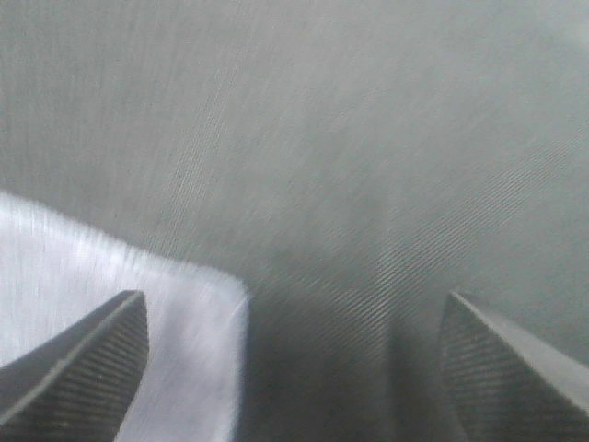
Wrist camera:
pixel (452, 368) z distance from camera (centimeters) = 11.3
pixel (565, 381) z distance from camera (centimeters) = 7.7
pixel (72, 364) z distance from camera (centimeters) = 8.2
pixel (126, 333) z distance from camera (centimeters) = 10.4
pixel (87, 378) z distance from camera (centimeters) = 8.7
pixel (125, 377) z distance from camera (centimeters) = 10.4
